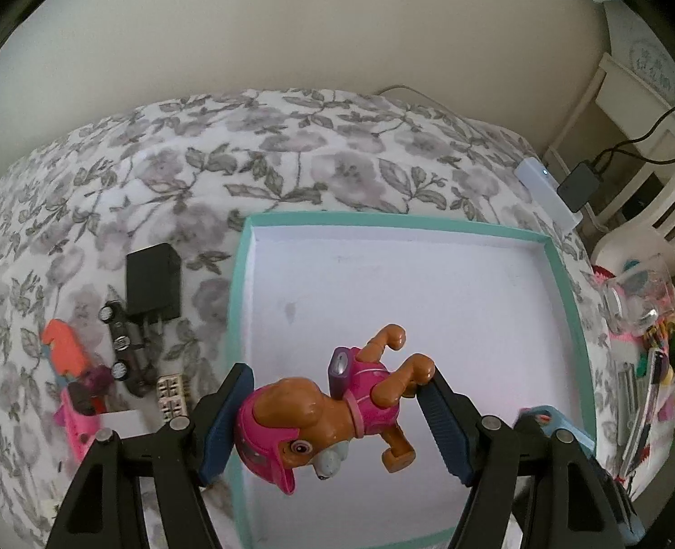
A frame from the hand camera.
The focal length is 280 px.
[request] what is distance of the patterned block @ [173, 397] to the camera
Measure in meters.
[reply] 0.144 m
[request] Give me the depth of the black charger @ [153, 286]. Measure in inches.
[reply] 6.5 in
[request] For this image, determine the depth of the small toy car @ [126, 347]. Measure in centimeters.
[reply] 14.0 cm
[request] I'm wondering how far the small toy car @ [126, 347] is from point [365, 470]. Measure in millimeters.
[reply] 178 mm
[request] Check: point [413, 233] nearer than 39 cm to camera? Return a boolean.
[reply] true
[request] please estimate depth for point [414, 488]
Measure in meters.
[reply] 0.142 m
